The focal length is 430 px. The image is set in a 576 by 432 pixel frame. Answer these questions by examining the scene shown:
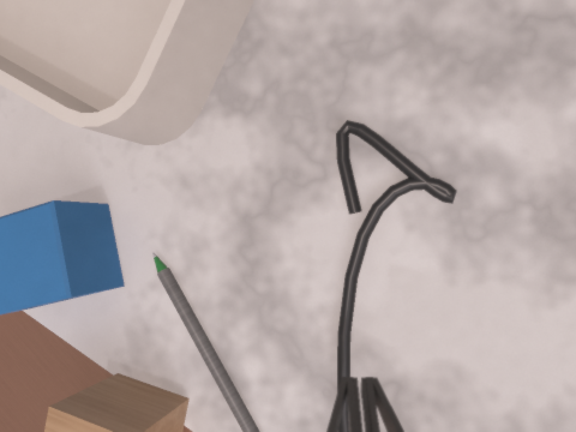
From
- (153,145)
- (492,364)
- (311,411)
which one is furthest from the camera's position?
(153,145)

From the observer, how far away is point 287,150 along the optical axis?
21.5 cm

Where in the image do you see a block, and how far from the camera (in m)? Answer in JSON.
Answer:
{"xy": [35, 258], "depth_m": 0.212}

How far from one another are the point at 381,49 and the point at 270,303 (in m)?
0.133

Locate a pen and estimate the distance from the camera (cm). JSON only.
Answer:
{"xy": [205, 347], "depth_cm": 22.0}

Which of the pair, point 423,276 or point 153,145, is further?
point 153,145

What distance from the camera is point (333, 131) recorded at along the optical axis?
0.208 metres

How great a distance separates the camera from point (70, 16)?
254mm

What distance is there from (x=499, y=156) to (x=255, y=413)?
0.169 meters

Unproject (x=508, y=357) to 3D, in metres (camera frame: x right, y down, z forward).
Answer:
(0.095, 0.061, 0.182)

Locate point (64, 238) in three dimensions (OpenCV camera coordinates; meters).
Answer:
(-0.105, 0.011, 0.211)

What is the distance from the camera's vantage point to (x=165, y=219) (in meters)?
0.236

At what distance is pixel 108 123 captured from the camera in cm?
19.3

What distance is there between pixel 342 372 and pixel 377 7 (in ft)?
0.563

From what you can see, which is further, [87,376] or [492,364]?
[87,376]

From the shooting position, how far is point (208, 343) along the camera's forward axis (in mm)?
221

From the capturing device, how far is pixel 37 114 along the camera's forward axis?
0.264 metres

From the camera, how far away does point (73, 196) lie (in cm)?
25.5

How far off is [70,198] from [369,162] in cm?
17.2
